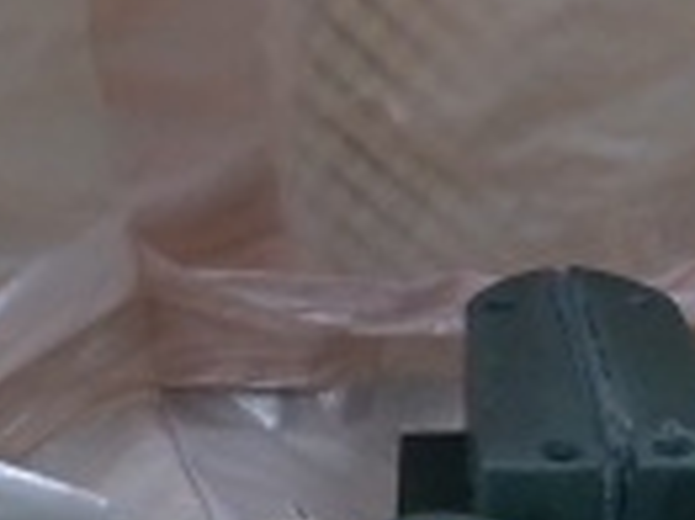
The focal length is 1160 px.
Out of pixel (596,315) and pixel (570,517), which one is the farther away?
[a] pixel (596,315) [b] pixel (570,517)
=> a
Okay, pixel (639,374) versus pixel (649,310): which one's closer to the camera?
[a] pixel (639,374) [b] pixel (649,310)
=> a
Is distance camera to pixel (527,437) smaller than 3 cm?
[a] No [b] Yes
=> a
What depth would a depth sensor at the camera report for pixel (570,368)?
[a] 2 cm [b] 10 cm [c] 5 cm
=> b
How far is pixel (649,310) located from pixel (527,437)? No need to be exact.
=> 4 cm
What is the Euclidean distance between pixel (639,374) and pixel (570,517)? No need to be exact.
=> 2 cm
